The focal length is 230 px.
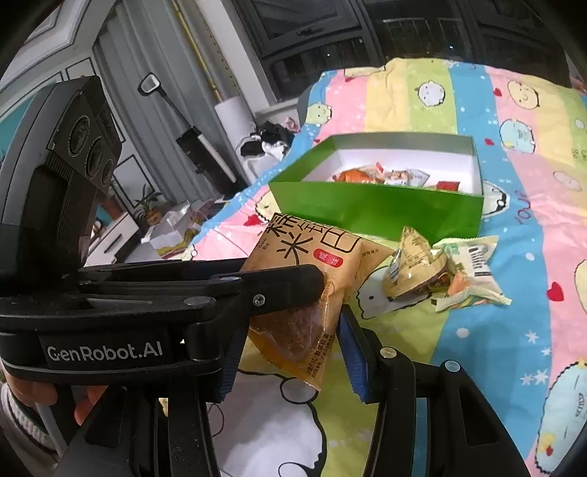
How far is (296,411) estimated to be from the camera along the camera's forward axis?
0.452 feet

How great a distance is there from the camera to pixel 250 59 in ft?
3.191

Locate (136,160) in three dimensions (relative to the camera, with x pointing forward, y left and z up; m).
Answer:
(1.811, 1.613, 0.942)

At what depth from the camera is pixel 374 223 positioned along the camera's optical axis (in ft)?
0.815

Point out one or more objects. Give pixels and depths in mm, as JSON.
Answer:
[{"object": "bag", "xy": [296, 330], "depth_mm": 107}]

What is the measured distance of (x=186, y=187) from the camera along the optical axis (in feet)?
6.299

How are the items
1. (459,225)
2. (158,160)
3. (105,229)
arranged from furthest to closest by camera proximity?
(158,160), (105,229), (459,225)

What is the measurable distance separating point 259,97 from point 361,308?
1.393 meters

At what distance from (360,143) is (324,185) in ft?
0.664

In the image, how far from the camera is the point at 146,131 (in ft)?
5.115

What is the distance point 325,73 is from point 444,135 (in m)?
0.529

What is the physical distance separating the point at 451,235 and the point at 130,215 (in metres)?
2.235

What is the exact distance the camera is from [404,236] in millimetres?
179

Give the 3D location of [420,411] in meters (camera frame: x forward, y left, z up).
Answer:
(0.110, -0.091, -0.113)

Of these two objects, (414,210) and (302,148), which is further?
(302,148)

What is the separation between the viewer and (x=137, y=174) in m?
1.851

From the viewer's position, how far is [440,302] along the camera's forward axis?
0.153 metres

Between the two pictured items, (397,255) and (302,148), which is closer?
(397,255)
